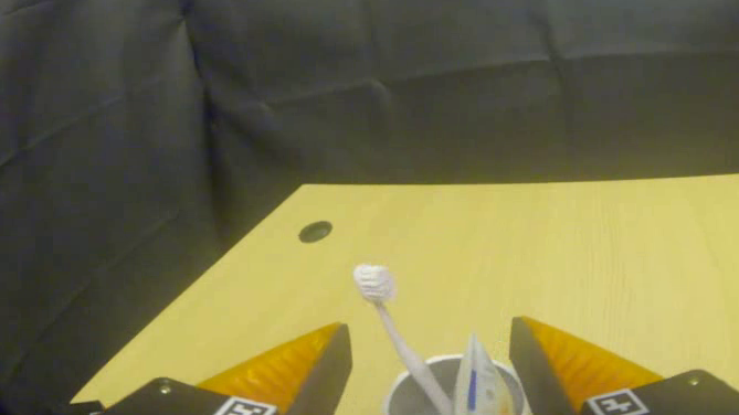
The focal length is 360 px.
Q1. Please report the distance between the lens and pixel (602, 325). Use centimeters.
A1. ~23.6cm

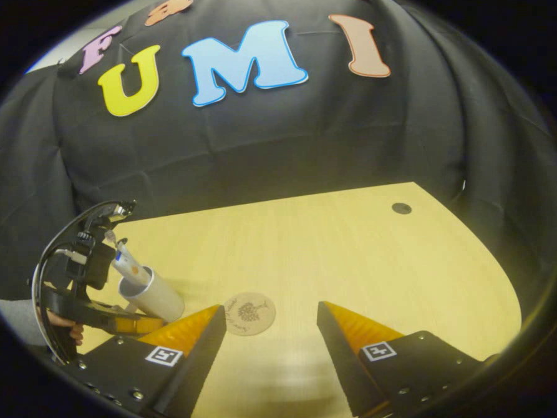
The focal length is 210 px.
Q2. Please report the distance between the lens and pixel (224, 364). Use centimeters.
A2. ~18.5cm

